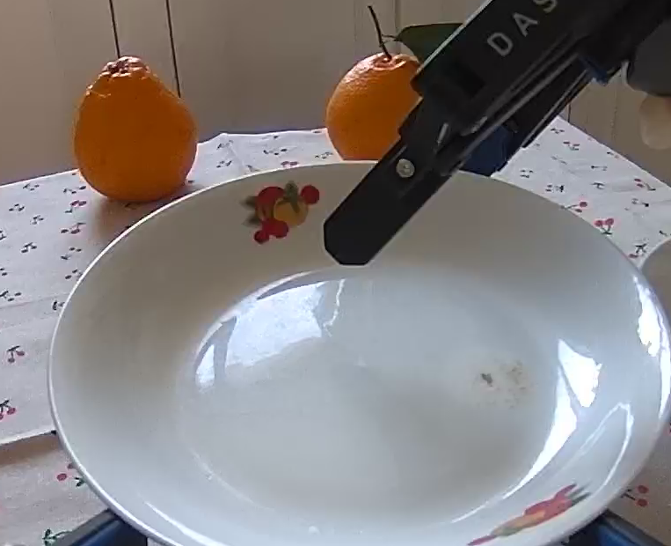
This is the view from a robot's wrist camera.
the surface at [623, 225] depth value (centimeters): 36.9
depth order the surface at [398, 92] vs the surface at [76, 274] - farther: surface at [398, 92]
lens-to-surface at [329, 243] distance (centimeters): 18.4
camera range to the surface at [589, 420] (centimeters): 15.7
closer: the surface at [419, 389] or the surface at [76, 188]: surface at [419, 389]
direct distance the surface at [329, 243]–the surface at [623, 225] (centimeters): 25.5
